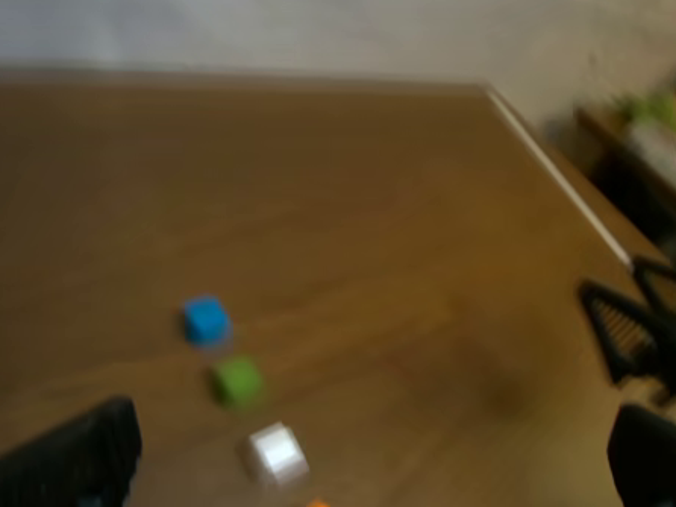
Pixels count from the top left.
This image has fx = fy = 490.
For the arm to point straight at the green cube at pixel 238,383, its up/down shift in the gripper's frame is 20 centimetres down.
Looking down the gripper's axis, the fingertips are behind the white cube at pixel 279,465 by 18 centimetres.
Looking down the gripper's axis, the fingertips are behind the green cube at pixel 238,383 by 23 centimetres.
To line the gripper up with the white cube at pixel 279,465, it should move 8 centimetres left and 24 centimetres down.
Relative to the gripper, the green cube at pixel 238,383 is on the left.
